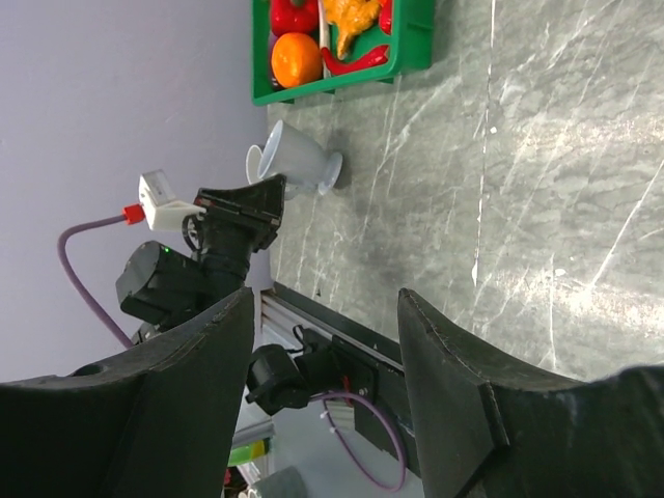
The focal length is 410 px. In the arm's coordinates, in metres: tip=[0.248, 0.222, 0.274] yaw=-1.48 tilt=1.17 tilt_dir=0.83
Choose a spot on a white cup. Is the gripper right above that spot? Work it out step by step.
White cup: pixel (294, 156)
Where the gripper would land: (649, 249)
Offset right in the picture ≈ -0.387 m
Offset up in the picture ≈ 0.090 m
Picture right, in the arm's axes = (cos(yaw), sin(yaw)) = (cos(-1.48), sin(-1.48)) = (0.091, -0.996)
Picture up, in the arm's axes = (-sin(yaw), cos(yaw)) = (0.996, 0.091)
Move = offset right × picture right + offset up × picture up = -0.387 × (0.091, -0.996) + 0.090 × (0.996, 0.091) = (0.054, 0.394) m
Goal = tip + move = (0.248, 0.222) + (0.054, 0.394) = (0.302, 0.616) m
Length of the move = √(0.054² + 0.394²) = 0.398 m
Lined up (within 0.02 m)? 0.398 ≥ 0.02, so no
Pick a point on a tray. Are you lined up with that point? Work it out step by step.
Tray: pixel (411, 38)
Where the gripper would land: (649, 249)
Offset right in the picture ≈ -0.201 m
Offset up in the picture ≈ 0.193 m
Picture right, in the arm's axes = (cos(yaw), sin(yaw)) = (cos(-1.48), sin(-1.48)) = (0.091, -0.996)
Picture up, in the arm's axes = (-sin(yaw), cos(yaw)) = (0.996, 0.091)
Move = offset right × picture right + offset up × picture up = -0.201 × (0.091, -0.996) + 0.193 × (0.996, 0.091) = (0.174, 0.218) m
Goal = tip + move = (0.248, 0.222) + (0.174, 0.218) = (0.422, 0.440) m
Length of the move = √(0.174² + 0.218²) = 0.279 m
Lined up (within 0.02 m)? 0.279 ≥ 0.02, so no
